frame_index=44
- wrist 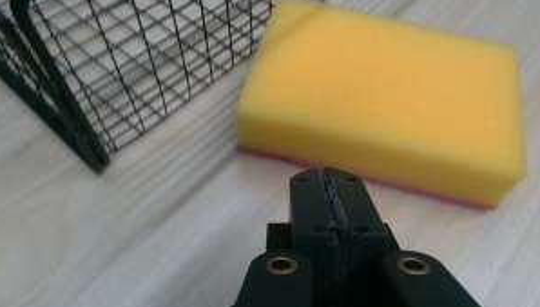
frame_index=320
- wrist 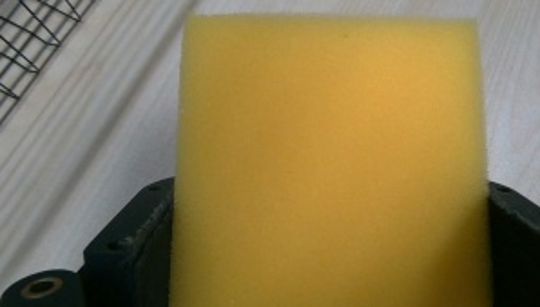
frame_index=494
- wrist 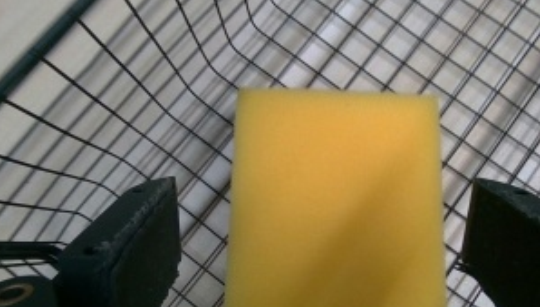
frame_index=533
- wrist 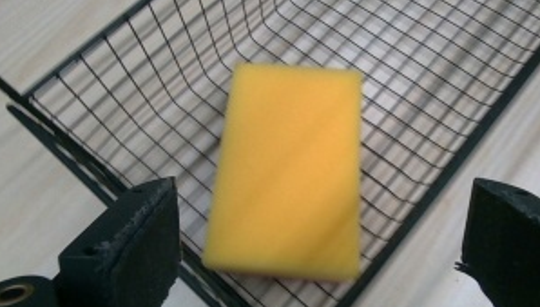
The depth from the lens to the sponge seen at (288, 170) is 184 mm.
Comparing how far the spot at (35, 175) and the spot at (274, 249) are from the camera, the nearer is the spot at (274, 249).
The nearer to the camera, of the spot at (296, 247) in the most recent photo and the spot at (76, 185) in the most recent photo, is the spot at (296, 247) in the most recent photo.
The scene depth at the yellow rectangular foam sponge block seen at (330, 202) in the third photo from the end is 77 mm.
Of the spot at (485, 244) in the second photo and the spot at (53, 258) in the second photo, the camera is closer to the spot at (485, 244) in the second photo.
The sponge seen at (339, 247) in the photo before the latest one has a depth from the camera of 118 mm.
